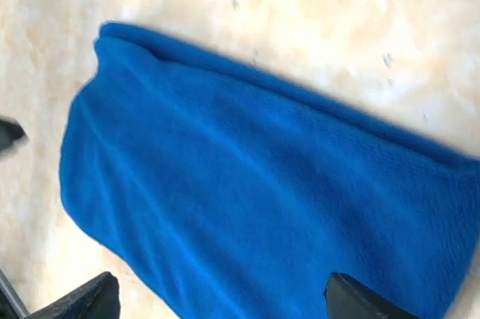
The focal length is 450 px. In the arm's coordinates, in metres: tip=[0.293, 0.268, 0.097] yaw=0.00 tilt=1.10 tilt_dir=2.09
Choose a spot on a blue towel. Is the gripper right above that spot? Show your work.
Blue towel: pixel (247, 187)
Where the gripper would land: (352, 266)
Error right in the image ≈ -0.055 m
Error up in the image ≈ 0.039 m
Image right, in the arm's axes = (cos(yaw), sin(yaw)) = (cos(0.00), sin(0.00)) = (1.000, 0.000)
Image up, in the arm's axes = (-sin(yaw), cos(yaw)) = (0.000, 1.000)
Move = error right · image right + error up · image up = -0.055 · (1.000, 0.000) + 0.039 · (0.000, 1.000) = (-0.055, 0.039) m
New position = tip + move = (0.293, 0.268) + (-0.055, 0.039) = (0.238, 0.307) m
Length of the move = √((-0.055)² + 0.039²) = 0.067 m
Lined up (within 0.02 m)? 0.067 ≥ 0.02, so no
